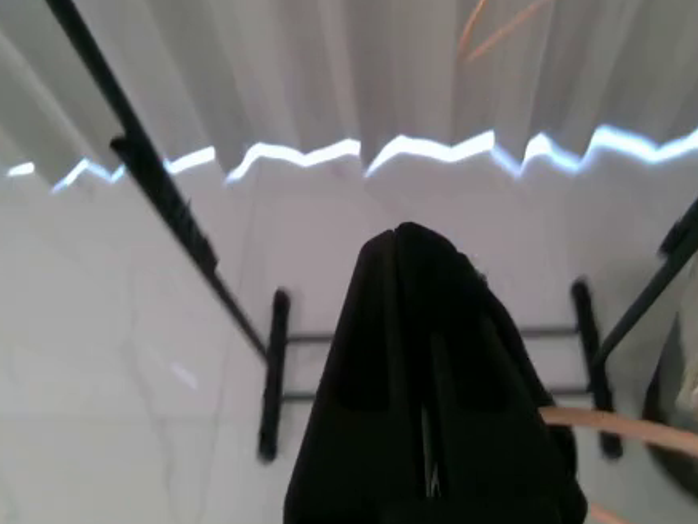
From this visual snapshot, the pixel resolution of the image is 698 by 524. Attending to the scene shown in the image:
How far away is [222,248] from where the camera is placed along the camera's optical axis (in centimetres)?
137.8

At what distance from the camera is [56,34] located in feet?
3.739

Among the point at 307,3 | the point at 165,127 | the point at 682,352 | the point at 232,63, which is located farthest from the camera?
the point at 165,127

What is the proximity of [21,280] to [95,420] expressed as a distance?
46.9 cm

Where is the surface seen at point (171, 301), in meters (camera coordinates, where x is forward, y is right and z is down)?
(1.316, -0.445, 0.099)

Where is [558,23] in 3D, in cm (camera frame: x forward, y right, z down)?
(106.3, 43.3, -49.5)

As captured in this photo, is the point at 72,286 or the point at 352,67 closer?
the point at 352,67

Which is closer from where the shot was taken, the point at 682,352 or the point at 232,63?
the point at 682,352

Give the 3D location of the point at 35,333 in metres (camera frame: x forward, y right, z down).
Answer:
(1.303, -0.781, 0.178)

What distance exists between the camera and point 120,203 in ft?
4.819

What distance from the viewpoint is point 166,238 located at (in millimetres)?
1402

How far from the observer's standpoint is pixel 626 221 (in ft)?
4.318

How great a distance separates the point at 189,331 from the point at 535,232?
35.52 inches

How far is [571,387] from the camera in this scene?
112.0 cm

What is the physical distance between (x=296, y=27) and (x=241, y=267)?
59.1 cm

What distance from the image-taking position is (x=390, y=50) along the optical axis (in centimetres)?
115.5

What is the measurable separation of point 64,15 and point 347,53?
773mm

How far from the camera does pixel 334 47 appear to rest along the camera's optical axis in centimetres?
113.9

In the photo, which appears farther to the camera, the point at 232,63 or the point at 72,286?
the point at 72,286

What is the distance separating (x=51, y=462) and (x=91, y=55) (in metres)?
1.002

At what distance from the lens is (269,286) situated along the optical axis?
4.325 feet

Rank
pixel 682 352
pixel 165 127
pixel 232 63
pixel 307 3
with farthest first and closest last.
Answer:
pixel 165 127
pixel 232 63
pixel 307 3
pixel 682 352

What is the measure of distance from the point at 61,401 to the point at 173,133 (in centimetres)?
71.0
